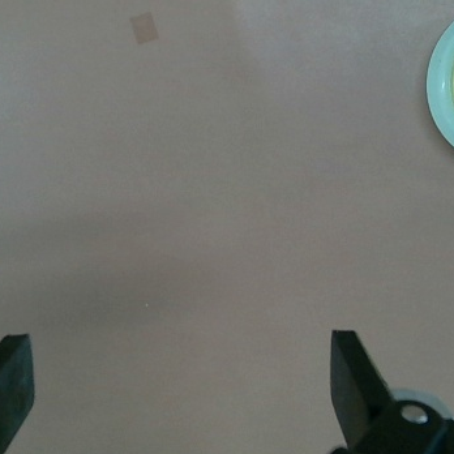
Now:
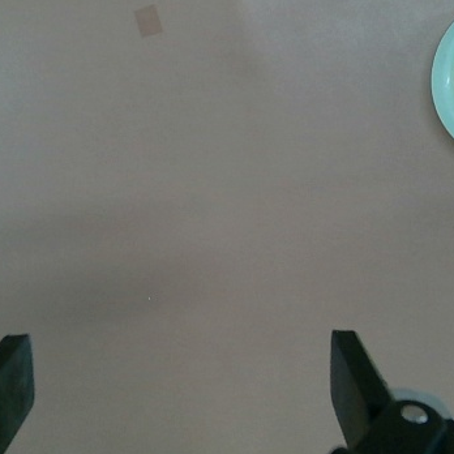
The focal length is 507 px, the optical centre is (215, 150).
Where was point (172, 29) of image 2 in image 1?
[168, 36]
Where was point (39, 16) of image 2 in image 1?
[36, 24]
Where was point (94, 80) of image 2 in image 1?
[91, 87]
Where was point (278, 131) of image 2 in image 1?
[274, 136]
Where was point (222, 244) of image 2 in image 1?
[219, 250]
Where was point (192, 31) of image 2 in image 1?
[188, 38]
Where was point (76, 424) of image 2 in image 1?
[74, 431]
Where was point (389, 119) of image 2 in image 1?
[385, 124]
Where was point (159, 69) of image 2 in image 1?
[155, 76]
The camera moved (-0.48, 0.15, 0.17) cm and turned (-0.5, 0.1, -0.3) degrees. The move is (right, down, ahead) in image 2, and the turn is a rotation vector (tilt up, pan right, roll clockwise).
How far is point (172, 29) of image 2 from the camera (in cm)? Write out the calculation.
In image 1: (168, 36)
Lens distortion: small
Corrected for the turn = (168, 36) rotated by (0.5, -0.1, 0.3) degrees = (168, 31)
Disparity in x = 168 - 172 = -4 px, too small to triangulate
Depth by eye ≈ 53.6 cm
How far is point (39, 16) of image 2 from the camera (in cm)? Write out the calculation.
In image 1: (36, 24)
Lens distortion: small
Corrected for the turn = (36, 24) rotated by (0.5, -0.1, 0.3) degrees = (35, 18)
Disparity in x = 35 - 39 = -4 px, too small to triangulate
Depth by eye ≈ 53.6 cm
